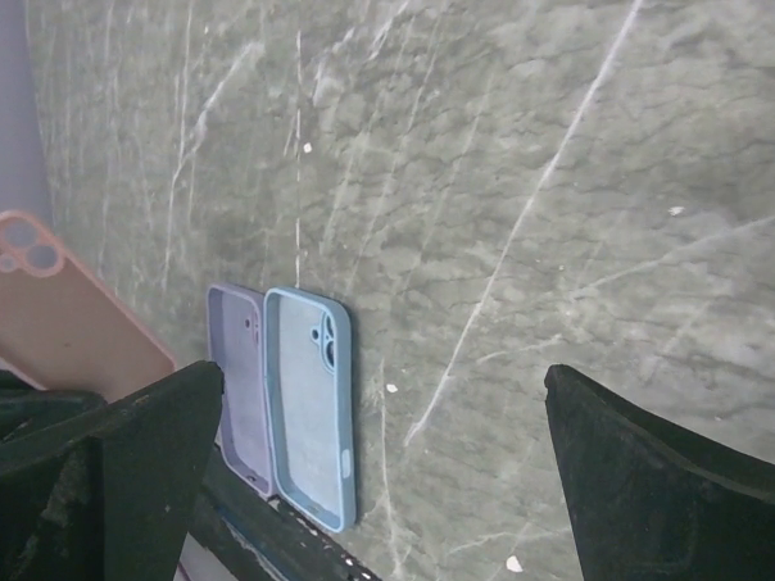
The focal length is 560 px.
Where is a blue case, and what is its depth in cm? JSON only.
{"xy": [307, 323], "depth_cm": 34.3}
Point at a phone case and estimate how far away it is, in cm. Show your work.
Location: (5, 281)
Opposite edges: (5, 360), (92, 273)
Size in the image = sqrt((92 - 5)**2 + (360 - 273)**2) = 123 px
True size ~ 7.3 cm
Depth = focal length * true size / size in the image = 560 * 7.3 / 123 = 33.2 cm
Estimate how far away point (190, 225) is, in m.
0.430
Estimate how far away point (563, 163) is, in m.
0.212
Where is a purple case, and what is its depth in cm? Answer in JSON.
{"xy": [235, 304], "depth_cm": 40.1}
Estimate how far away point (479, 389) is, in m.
0.262
